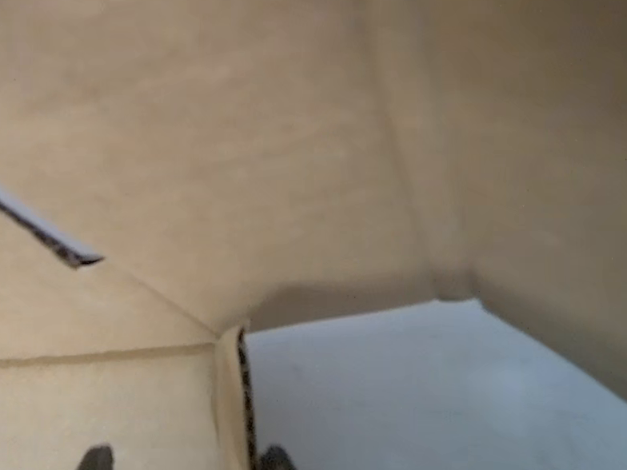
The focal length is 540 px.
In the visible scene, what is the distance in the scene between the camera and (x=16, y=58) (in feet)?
0.163

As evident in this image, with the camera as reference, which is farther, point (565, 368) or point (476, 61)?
point (565, 368)

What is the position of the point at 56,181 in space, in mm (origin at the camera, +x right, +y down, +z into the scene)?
(-36, -7, 70)

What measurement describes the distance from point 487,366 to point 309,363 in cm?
3.7

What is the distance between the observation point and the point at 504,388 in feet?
0.420

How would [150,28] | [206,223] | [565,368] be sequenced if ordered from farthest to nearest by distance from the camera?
[565,368], [206,223], [150,28]

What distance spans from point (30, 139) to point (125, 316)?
67mm

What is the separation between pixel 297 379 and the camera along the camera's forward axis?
0.136m

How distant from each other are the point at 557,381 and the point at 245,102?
0.095 m

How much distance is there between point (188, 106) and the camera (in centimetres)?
5.9

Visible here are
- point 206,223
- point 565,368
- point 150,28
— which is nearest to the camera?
point 150,28

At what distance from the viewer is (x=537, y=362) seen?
0.128m

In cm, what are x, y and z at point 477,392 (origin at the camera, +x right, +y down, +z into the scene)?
(3.2, 3.0, 12.9)

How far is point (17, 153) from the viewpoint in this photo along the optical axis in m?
0.064

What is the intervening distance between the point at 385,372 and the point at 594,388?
3.8 centimetres

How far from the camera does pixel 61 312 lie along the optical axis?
117mm

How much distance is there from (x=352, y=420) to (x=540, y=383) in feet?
0.126

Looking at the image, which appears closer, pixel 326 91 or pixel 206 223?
pixel 326 91

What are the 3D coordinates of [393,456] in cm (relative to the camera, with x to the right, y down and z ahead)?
(1.5, 4.3, 12.9)

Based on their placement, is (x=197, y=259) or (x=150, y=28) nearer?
(x=150, y=28)

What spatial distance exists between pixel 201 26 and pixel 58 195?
0.039 m

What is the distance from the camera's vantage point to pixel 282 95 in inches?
2.30

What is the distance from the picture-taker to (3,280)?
0.098m
